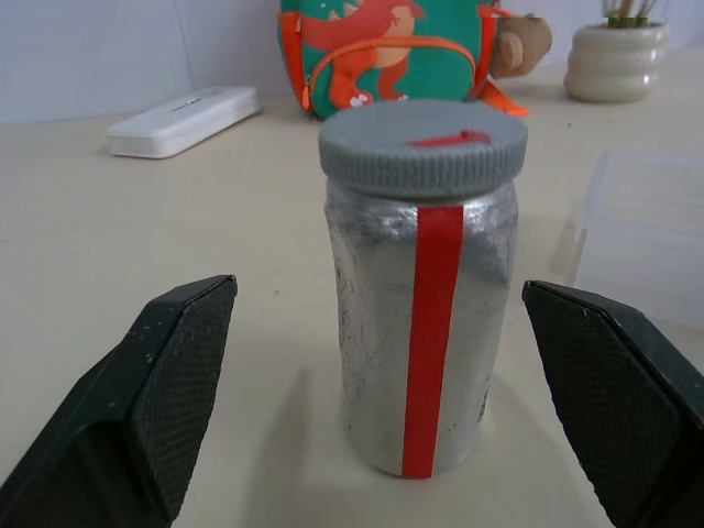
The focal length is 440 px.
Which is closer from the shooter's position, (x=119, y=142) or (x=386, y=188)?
(x=386, y=188)

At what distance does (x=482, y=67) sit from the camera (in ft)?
1.66

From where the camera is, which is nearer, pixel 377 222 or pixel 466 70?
pixel 377 222

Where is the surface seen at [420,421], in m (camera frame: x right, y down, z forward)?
(0.019, 0.044, 0.121)

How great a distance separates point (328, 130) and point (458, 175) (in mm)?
32

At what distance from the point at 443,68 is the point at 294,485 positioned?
48.1 cm

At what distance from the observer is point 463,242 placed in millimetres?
90

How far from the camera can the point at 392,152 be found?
84 mm

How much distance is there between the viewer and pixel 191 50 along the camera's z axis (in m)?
0.65

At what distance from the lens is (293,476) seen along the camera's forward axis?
0.14m

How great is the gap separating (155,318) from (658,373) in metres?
0.08

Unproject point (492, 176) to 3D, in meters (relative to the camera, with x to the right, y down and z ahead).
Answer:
(0.028, -0.018, 0.087)

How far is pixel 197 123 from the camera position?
0.48 metres

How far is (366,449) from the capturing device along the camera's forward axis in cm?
13.9

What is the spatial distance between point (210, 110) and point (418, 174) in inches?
18.78

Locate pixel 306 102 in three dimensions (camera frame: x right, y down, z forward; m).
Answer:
(-0.054, -0.192, 0.508)

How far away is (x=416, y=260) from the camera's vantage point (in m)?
0.09

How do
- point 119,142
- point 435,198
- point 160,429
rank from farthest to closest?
point 119,142, point 435,198, point 160,429

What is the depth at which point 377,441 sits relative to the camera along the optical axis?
0.13 metres

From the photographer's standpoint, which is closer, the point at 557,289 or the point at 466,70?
the point at 557,289

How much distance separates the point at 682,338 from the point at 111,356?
0.707ft

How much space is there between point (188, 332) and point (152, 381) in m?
0.01

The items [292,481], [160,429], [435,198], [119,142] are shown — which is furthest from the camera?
[119,142]
